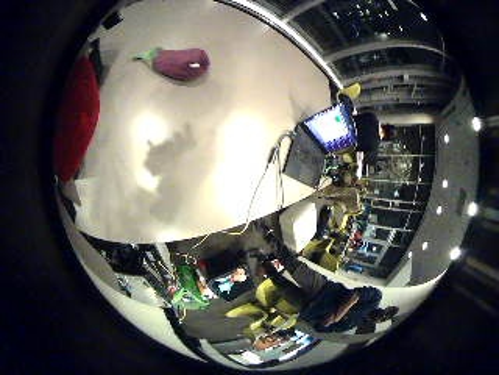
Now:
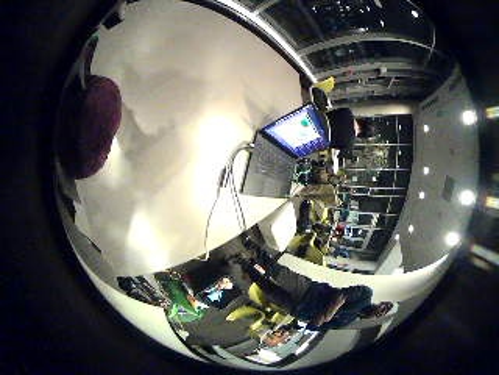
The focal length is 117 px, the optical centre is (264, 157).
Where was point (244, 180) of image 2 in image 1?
[286, 162]
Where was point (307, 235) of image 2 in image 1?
[324, 241]
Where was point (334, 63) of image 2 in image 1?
[359, 69]
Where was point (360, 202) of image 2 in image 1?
[380, 216]
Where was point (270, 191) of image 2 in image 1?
[304, 177]
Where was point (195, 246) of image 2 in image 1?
[241, 210]
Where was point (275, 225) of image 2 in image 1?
[297, 222]
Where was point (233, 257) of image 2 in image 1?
[251, 250]
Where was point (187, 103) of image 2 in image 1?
[250, 92]
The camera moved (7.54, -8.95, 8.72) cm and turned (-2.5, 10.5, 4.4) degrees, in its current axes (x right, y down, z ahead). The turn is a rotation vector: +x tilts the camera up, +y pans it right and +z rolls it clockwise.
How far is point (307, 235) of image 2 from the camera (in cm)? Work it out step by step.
Match in image 1: (324, 241)
Lens distortion: too large to triangulate
Depth ≈ 224.2 cm
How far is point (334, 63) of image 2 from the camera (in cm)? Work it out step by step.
Match in image 1: (359, 69)
Lens distortion: too large to triangulate
Depth ≈ 225.8 cm
